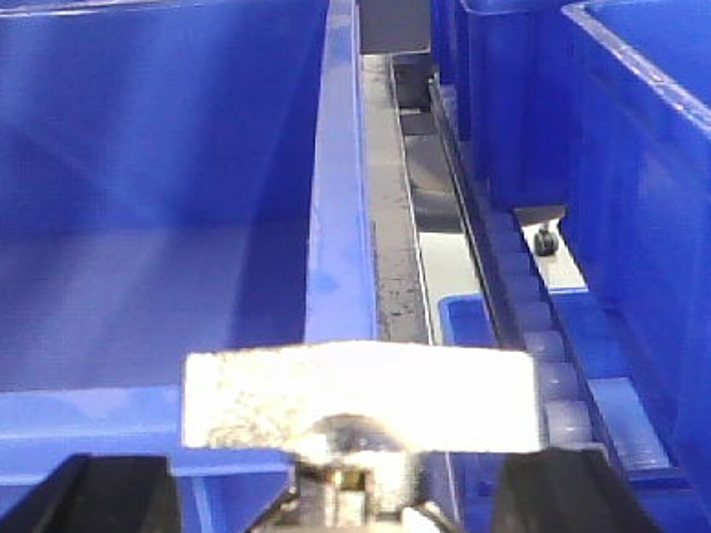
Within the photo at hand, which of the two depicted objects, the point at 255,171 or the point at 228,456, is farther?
the point at 255,171

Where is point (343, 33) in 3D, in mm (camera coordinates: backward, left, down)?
(-476, 6, -123)

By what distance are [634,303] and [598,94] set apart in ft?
0.391

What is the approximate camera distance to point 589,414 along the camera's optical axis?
0.459 meters

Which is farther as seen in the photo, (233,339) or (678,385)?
(233,339)

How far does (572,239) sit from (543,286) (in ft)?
0.246

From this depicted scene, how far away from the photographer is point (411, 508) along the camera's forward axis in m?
0.110

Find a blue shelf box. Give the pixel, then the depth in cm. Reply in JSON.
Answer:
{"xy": [32, 257], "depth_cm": 63.3}

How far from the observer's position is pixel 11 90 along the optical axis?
0.612m

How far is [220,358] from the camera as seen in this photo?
4.25 inches

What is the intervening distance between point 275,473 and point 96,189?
479 millimetres

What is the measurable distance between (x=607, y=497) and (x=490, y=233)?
54.4 centimetres

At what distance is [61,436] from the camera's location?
0.193 meters

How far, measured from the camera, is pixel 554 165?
2.155 feet

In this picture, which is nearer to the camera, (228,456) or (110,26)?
(228,456)

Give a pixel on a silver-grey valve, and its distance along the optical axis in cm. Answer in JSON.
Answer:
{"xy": [360, 398], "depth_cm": 10.9}

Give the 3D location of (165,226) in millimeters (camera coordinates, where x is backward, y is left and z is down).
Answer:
(-658, 139, -30)

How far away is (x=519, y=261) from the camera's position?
60.5 centimetres

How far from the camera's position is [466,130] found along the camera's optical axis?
765 millimetres
